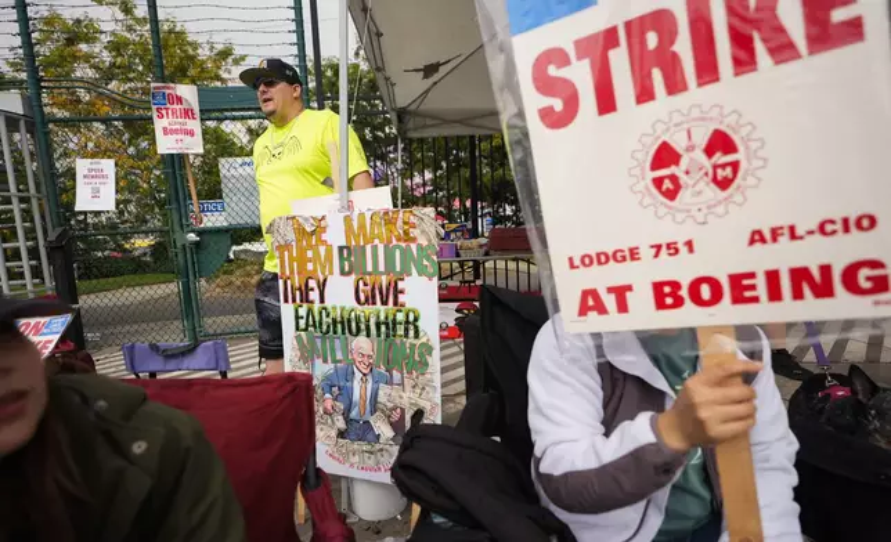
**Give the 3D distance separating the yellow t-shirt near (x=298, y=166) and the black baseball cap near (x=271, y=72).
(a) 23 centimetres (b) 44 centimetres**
(b) 44 centimetres

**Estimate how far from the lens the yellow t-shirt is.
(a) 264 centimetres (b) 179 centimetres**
(a) 264 centimetres

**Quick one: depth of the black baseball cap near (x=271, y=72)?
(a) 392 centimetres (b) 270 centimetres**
(b) 270 centimetres

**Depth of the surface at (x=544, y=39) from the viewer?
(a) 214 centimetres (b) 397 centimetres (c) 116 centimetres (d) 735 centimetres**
(c) 116 centimetres

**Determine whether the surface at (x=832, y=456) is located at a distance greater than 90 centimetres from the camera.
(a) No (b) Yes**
(b) Yes

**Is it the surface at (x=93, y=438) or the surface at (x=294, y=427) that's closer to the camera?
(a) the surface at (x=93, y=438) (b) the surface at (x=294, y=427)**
(a) the surface at (x=93, y=438)

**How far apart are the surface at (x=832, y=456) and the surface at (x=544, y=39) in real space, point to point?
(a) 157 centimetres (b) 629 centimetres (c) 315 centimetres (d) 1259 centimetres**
(a) 157 centimetres

